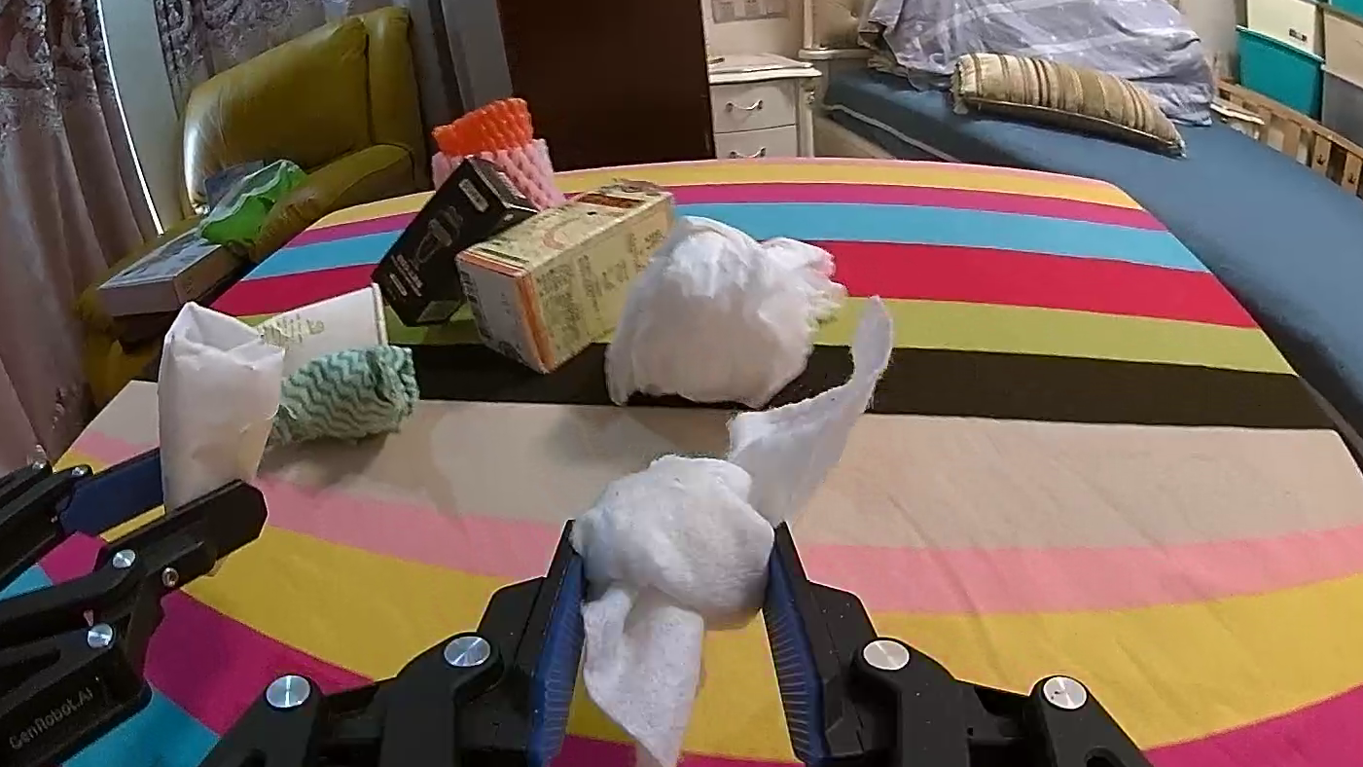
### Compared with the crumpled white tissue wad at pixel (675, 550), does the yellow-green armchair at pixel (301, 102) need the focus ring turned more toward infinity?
yes

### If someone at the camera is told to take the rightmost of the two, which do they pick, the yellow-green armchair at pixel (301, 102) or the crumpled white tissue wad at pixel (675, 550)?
the crumpled white tissue wad

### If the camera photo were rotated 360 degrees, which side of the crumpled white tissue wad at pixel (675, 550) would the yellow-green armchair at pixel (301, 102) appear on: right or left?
left

